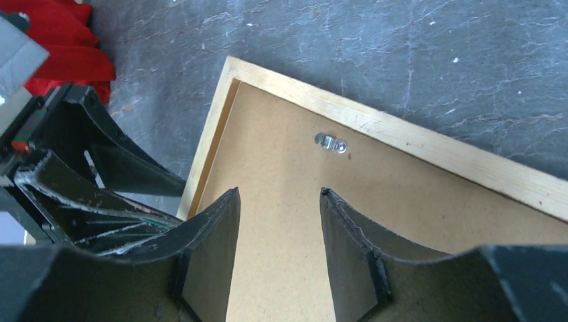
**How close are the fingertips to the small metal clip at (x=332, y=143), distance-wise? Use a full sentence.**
The gap from the gripper tips to the small metal clip at (x=332, y=143) is around 5.4 centimeters.

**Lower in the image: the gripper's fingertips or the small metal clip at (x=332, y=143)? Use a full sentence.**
In the image, the gripper's fingertips appear lower than the small metal clip at (x=332, y=143).

